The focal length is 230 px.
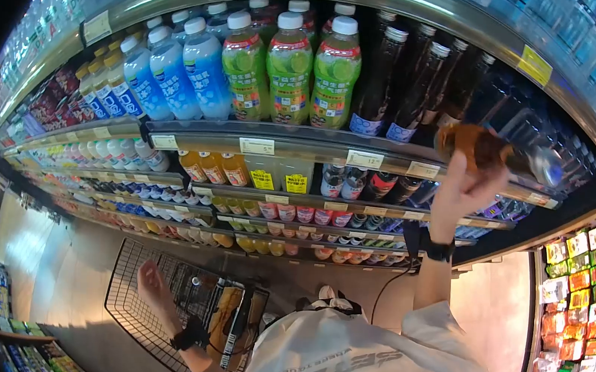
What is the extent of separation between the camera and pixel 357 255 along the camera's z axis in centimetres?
118.1

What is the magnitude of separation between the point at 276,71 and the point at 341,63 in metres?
0.087

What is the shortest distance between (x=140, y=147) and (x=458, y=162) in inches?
26.09

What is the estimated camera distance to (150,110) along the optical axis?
360mm

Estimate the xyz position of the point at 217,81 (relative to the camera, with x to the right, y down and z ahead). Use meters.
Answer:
(-0.132, -0.170, 0.331)

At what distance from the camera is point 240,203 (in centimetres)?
80.0

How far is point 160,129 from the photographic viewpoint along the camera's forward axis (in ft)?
1.352

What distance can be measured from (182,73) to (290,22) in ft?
0.637

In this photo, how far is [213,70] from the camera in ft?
1.026

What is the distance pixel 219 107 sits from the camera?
1.221 ft

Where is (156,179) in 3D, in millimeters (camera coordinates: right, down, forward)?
(-445, -31, 627)

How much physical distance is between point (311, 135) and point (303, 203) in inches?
10.94

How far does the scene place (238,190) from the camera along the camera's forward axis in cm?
63.8

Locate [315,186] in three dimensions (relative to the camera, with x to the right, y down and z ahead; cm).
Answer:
(5.1, 0.2, 65.9)

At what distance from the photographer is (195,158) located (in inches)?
21.61

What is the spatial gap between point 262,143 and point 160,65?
23.3 cm

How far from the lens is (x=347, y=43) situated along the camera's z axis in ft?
0.840

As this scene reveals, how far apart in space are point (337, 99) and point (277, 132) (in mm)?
127
